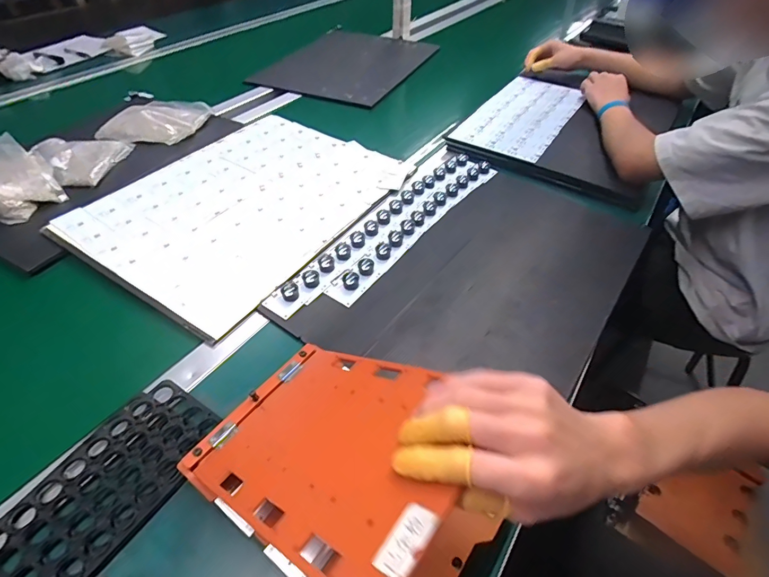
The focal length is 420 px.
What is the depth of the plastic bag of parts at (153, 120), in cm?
86.1
